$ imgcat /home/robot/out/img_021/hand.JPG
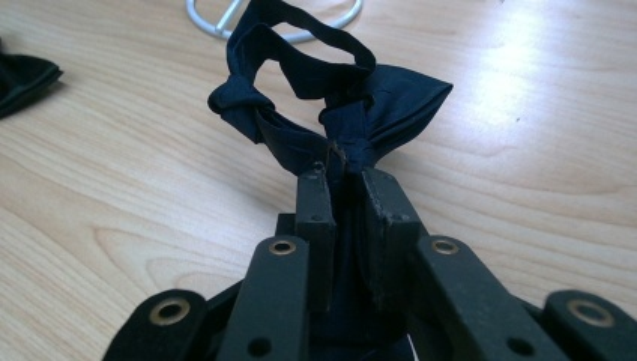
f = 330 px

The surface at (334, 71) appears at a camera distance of 5.1 inches.
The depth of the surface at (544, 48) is 8.4 inches.
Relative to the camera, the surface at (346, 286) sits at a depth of 3.6 inches.
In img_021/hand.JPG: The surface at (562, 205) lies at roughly 5.7 inches from the camera.
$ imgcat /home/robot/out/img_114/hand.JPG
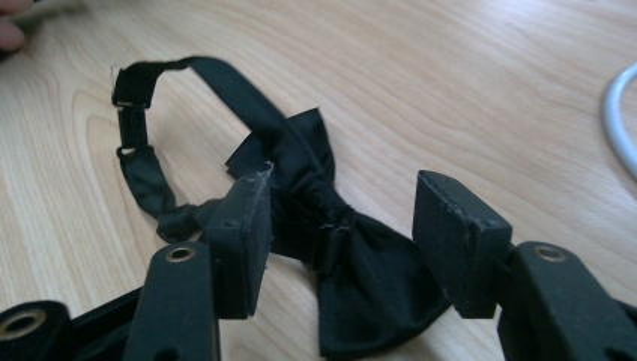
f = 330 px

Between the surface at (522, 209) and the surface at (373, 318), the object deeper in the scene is the surface at (522, 209).
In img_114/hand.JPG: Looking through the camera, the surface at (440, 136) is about 5.9 inches away.
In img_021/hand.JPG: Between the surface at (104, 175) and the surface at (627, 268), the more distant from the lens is the surface at (104, 175).
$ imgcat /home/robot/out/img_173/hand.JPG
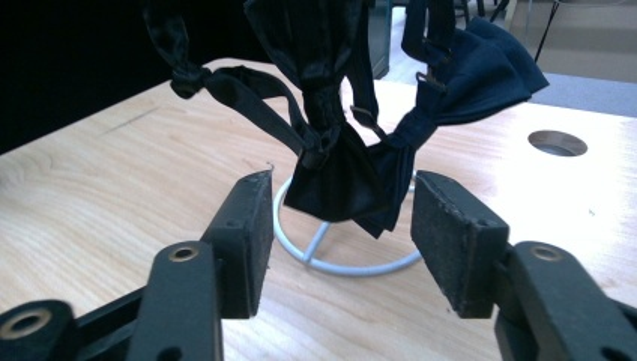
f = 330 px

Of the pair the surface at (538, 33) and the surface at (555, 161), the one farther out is the surface at (538, 33).
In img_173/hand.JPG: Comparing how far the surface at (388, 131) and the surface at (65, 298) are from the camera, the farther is the surface at (388, 131).
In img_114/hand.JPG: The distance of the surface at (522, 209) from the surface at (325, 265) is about 3.2 inches.
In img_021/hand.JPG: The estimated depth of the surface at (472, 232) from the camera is 5.5 inches.
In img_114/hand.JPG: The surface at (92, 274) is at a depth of 4.8 inches.
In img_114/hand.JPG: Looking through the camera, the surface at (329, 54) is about 7.5 inches away.
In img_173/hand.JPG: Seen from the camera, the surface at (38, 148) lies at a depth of 15.5 inches.
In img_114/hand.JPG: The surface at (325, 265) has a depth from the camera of 4.1 inches.
